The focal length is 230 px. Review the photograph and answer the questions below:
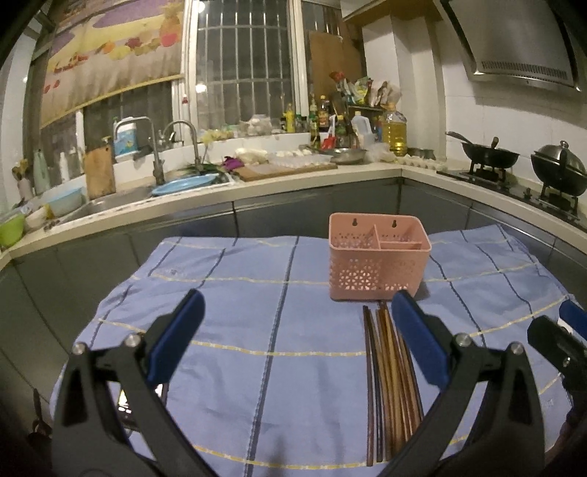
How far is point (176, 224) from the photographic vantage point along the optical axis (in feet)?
2.12

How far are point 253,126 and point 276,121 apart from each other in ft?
0.63

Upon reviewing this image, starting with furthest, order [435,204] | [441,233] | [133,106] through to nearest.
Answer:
1. [133,106]
2. [435,204]
3. [441,233]

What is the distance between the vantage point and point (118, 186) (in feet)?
2.94

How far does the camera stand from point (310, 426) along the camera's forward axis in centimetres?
17.8

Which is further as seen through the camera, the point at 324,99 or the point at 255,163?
the point at 324,99

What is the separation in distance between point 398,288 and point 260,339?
23.1 cm

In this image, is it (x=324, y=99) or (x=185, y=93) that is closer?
(x=185, y=93)

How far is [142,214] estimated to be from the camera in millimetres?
589

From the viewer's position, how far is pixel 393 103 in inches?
41.37

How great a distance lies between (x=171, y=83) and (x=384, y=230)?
129.9 centimetres

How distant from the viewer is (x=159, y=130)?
92.1cm

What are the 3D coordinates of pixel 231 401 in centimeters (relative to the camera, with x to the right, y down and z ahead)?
(-7.7, 20.0, 20.4)

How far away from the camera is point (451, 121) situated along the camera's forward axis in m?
1.02

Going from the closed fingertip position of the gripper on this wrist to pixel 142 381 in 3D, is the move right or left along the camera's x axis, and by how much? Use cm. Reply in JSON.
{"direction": "left", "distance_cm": 4.9}

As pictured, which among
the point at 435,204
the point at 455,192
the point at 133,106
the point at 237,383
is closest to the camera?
the point at 237,383

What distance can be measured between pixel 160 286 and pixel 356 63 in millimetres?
1717

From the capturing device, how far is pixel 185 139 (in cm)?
103.7

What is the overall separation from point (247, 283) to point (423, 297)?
324mm

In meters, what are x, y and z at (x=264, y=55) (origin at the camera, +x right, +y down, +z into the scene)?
(-0.223, -1.193, 1.179)

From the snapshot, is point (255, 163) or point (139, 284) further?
point (255, 163)

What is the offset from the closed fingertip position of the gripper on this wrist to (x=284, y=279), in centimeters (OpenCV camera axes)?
(-2.3, 5.4, 28.5)

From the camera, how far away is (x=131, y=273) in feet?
2.05

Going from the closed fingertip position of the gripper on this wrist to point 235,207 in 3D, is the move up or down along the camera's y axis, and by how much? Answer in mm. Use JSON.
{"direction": "up", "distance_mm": 116}

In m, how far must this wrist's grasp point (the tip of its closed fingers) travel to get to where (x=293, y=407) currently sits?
0.18

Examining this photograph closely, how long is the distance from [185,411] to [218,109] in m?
1.45

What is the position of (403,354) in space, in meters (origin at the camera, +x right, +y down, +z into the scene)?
(0.144, 0.166, 0.250)
